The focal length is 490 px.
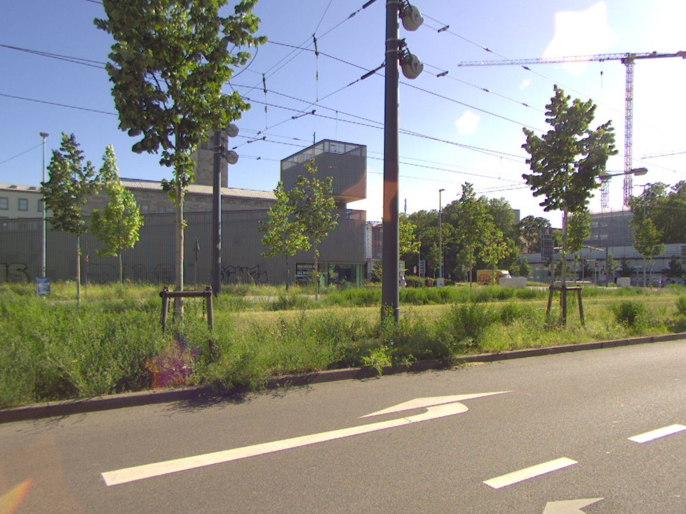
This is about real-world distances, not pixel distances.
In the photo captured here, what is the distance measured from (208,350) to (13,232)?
3291 centimetres

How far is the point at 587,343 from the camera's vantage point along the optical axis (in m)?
10.2

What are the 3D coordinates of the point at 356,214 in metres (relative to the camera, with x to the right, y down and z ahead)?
(1.18, -3.90, 46.88)

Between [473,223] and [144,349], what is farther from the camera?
[473,223]

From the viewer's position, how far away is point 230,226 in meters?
40.2

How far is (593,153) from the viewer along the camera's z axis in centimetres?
1198

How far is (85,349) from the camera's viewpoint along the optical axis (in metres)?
5.27

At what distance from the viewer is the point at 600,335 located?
10.9 metres

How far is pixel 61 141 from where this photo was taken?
15.3 m

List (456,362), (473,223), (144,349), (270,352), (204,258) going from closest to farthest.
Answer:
(144,349) → (270,352) → (456,362) → (473,223) → (204,258)

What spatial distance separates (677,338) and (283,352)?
978 centimetres

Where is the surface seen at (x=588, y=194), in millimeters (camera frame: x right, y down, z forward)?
(5737, -1407, 12258)

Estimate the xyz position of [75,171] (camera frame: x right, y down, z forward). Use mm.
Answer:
(-8841, -2729, 15490)

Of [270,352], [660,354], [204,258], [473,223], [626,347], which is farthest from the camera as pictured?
[204,258]

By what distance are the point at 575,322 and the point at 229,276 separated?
31.5 metres

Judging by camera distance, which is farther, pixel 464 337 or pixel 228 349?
pixel 464 337

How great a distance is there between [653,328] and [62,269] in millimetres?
34381

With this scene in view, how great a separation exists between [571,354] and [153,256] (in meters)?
33.5

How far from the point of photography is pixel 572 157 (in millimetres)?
12625

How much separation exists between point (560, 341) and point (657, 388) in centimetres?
305

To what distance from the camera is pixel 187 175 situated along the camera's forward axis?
6744 mm

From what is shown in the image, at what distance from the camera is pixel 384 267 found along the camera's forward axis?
10519mm
